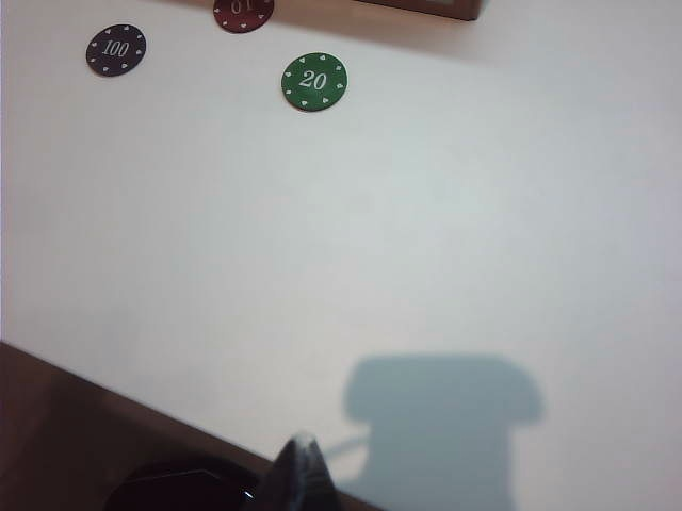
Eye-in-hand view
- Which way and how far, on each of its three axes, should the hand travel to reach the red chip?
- Left by 6.4 cm, then up by 4.9 cm, then forward by 27.5 cm
